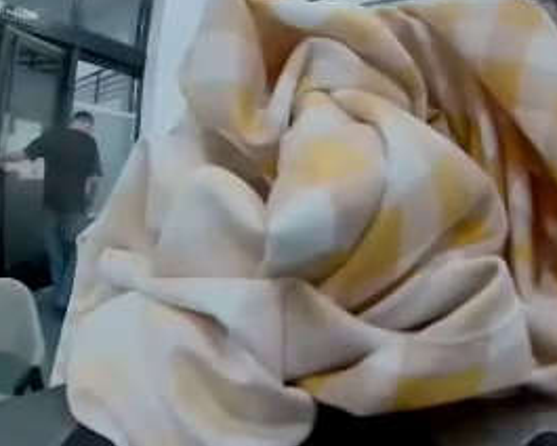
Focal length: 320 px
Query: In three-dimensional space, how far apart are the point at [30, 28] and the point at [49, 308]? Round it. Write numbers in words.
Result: two hundred fifty-five centimetres
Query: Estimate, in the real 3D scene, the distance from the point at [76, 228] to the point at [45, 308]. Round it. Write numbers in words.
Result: seventy-seven centimetres
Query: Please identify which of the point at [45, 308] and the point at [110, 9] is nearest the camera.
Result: the point at [45, 308]
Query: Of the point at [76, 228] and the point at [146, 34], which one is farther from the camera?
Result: the point at [146, 34]
